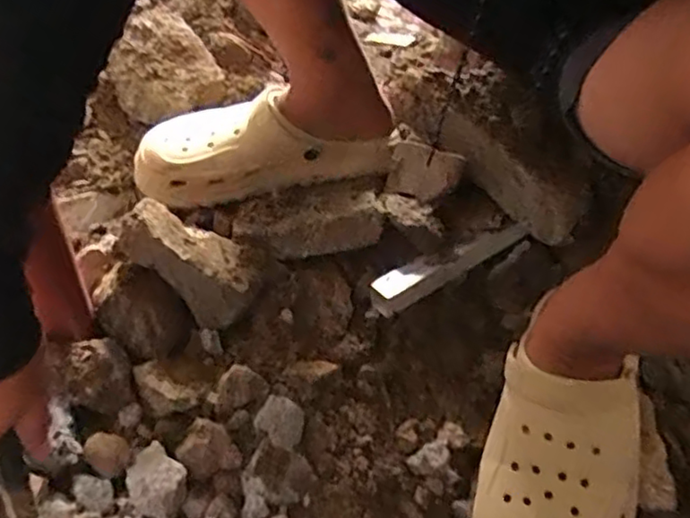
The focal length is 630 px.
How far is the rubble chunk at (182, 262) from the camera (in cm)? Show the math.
Edges: (136, 204), (247, 308)
True size ≈ 13.8 cm
Size in the image = √((247 − 136)² + (308 − 204)²) = 152 px
Distance from the camera = focal length × true size / size in the image = 630 × 13.8 / 152 = 57.2 cm
